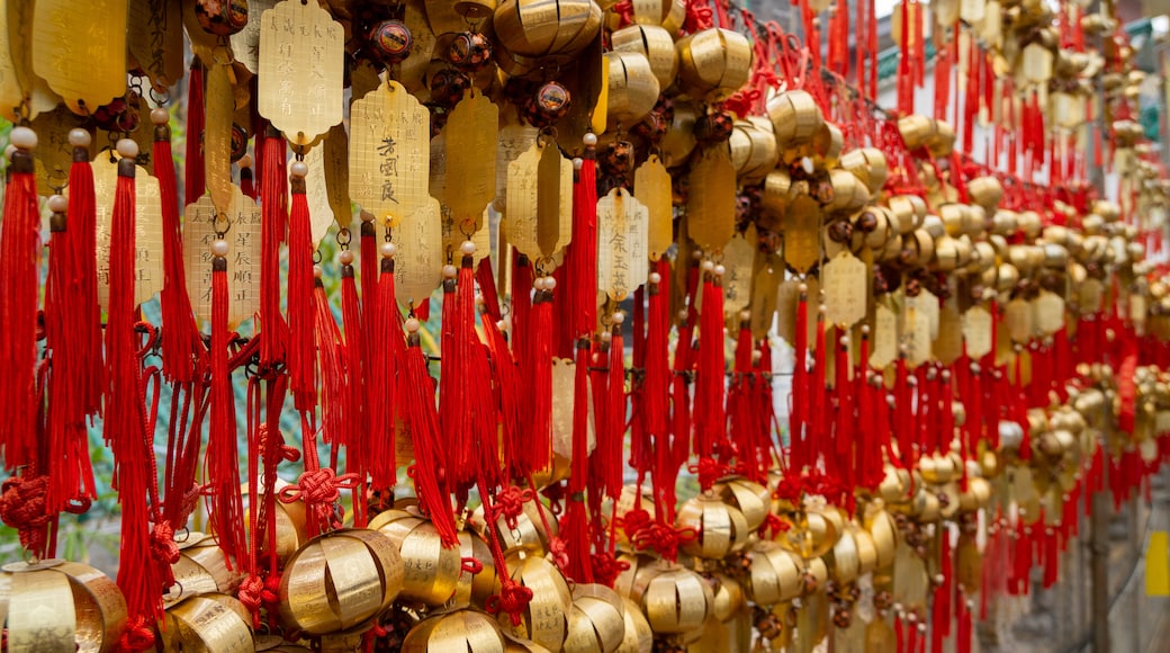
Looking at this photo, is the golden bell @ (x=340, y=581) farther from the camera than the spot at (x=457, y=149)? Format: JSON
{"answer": false}
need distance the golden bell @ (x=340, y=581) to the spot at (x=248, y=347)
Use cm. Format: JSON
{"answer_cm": 11.7}
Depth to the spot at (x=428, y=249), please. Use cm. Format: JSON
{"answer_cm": 61.9}
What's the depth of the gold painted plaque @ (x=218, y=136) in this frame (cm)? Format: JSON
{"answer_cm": 56.6}
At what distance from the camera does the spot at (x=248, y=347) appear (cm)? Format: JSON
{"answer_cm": 57.4}
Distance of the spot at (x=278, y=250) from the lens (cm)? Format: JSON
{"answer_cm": 56.9}
